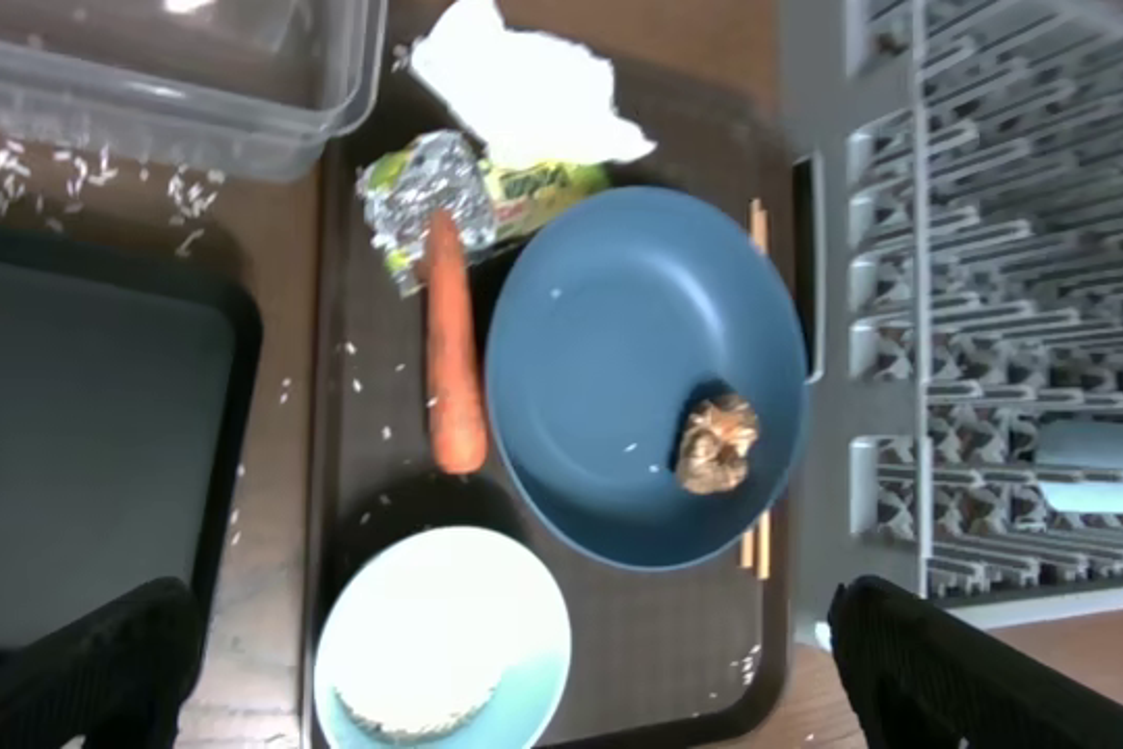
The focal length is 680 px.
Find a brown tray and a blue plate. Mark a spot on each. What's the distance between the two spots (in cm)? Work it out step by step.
Brown tray: pixel (668, 625), depth ≈ 40.5 cm
Blue plate: pixel (645, 321), depth ≈ 40.7 cm
Gap across the image ≈ 18.3 cm
Depth gap = 40.7 − 40.5 = 0.2 cm
Total distance = √(gap across the image² + depth gap²) = √(18.3² + 0.2²) = 18.3 cm
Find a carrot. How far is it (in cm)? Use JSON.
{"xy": [452, 344], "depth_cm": 26.7}
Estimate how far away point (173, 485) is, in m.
0.30
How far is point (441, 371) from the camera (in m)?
0.26
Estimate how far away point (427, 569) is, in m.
0.31
